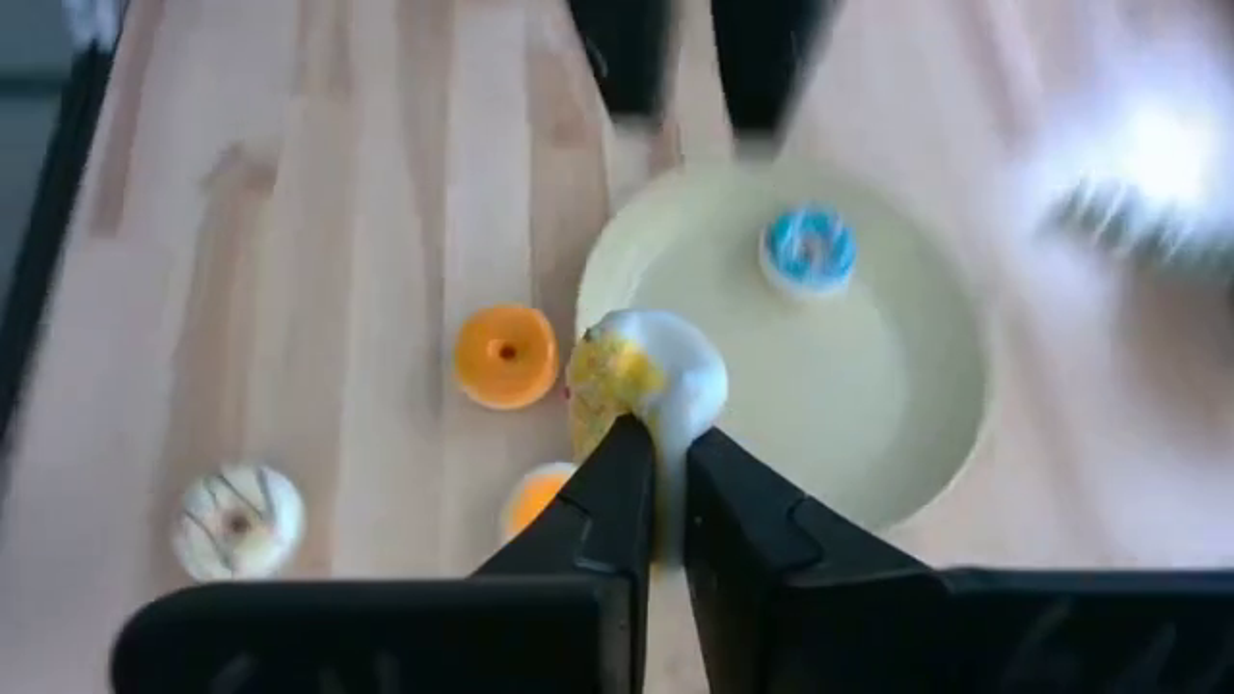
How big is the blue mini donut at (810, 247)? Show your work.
True span ≈ 4.6 cm
Edges: (795, 209), (823, 294)
Span in the image = √((823 - 795)² + (294 - 209)²) = 89 px
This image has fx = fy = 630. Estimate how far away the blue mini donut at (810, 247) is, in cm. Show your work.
Distance from the camera = focal length · true span / span in the image = 630 · 4.6 / 89 = 32.6 cm
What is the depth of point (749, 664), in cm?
6.7
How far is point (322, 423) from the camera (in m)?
0.281
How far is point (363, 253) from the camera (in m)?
0.312
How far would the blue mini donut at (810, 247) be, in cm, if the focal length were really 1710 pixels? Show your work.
Distance from the camera = focal length · true span / span in the image = 1710 · 4.6 / 89 = 88.4 cm
